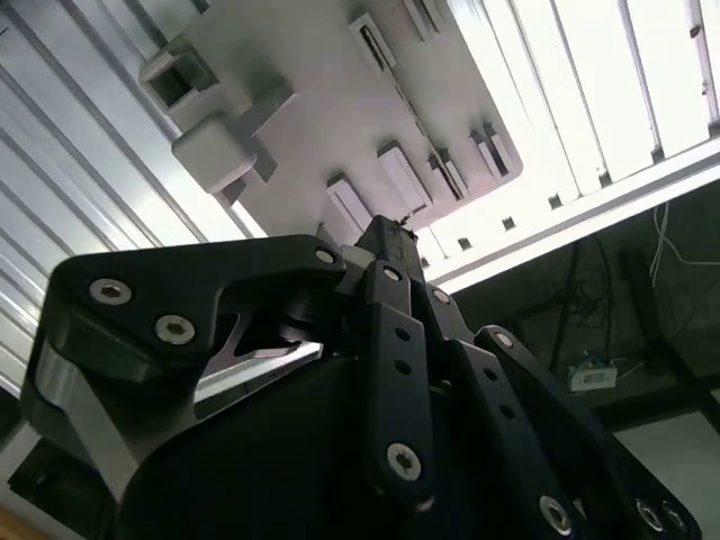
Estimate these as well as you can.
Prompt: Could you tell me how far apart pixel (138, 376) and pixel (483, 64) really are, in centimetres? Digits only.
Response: 31.5

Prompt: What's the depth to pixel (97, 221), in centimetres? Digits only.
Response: 39.0

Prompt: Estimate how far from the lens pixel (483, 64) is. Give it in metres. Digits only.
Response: 0.311

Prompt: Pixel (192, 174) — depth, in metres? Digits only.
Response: 0.209

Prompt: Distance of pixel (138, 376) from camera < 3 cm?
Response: No.

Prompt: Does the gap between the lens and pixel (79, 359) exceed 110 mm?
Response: No.

